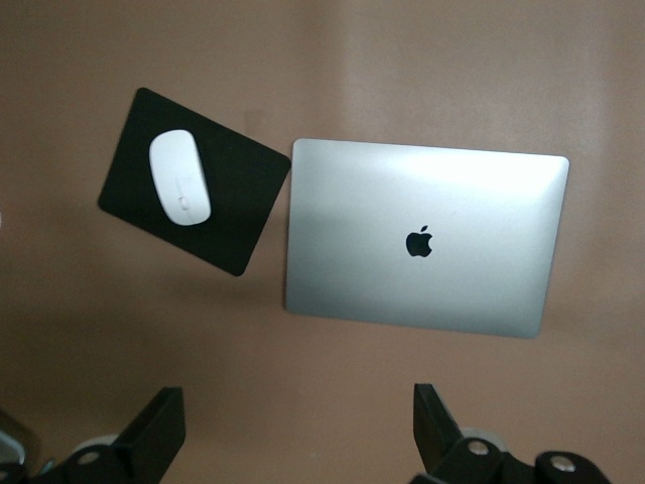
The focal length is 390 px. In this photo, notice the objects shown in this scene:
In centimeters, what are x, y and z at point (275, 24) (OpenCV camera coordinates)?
(-5.6, -24.6, 43.0)

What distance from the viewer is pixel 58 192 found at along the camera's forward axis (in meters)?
0.496

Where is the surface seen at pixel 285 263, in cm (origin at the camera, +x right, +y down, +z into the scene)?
(-4.9, 2.1, 47.9)

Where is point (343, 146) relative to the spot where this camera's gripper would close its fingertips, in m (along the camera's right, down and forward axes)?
(0.030, -0.174, 0.275)

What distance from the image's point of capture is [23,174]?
0.497 m

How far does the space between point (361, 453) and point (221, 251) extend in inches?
12.69

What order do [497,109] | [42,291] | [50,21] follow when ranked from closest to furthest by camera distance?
[497,109], [50,21], [42,291]

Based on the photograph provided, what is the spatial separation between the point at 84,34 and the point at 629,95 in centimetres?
61.0

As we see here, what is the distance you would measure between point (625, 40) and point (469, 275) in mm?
285

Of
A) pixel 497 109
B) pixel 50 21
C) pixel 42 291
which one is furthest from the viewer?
pixel 42 291

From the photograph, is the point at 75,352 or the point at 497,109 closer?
the point at 497,109

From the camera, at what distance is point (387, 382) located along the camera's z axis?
49.3 cm

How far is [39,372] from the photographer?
1.802 ft

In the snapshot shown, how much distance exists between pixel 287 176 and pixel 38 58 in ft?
1.095

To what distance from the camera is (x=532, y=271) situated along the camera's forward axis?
0.441 meters

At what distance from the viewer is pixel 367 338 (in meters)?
0.485

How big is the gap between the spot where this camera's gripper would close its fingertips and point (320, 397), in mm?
368

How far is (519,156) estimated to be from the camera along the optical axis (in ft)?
1.385

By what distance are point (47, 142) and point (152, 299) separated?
0.236 metres

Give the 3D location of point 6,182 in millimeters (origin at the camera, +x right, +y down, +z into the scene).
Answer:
(-414, -83, 502)

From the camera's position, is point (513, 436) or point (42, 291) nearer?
point (513, 436)

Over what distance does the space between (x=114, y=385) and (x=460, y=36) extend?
617mm

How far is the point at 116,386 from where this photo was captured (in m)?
0.539

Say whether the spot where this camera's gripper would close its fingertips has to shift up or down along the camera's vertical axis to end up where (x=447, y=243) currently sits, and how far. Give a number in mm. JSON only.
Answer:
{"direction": "up", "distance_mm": 65}

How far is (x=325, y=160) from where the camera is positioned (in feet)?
1.457

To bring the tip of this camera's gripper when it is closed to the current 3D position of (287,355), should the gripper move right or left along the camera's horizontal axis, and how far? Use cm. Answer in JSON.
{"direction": "left", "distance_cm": 3.8}

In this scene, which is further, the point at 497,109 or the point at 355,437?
the point at 355,437
